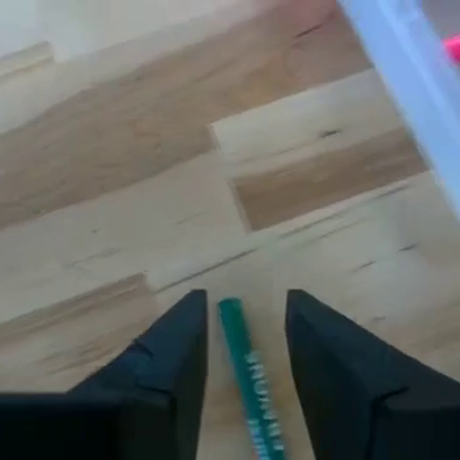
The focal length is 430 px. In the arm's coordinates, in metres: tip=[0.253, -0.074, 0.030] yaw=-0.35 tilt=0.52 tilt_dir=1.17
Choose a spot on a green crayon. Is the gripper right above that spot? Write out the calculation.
Green crayon: pixel (247, 373)
Spot straight below the gripper: (238, 312)
Error right in the image ≈ 0.003 m
Error up in the image ≈ -0.021 m
Image right, in the arm's axes = (cos(yaw), sin(yaw)) = (cos(-0.35), sin(-0.35)) = (0.939, -0.343)
Image up, in the arm's axes = (-sin(yaw), cos(yaw)) = (0.343, 0.939)
Move = error right × image right + error up × image up = 0.003 × (0.939, -0.343) + (-0.021) × (0.343, 0.939) = (-0.004, -0.021) m
Target = tip + move = (0.253, -0.074) + (-0.004, -0.021) = (0.249, -0.095) m
Distance to move = √((-0.004)² + (-0.021)²) = 0.021 m
Lined up (within 0.02 m)? 0.021 ≥ 0.02, so no
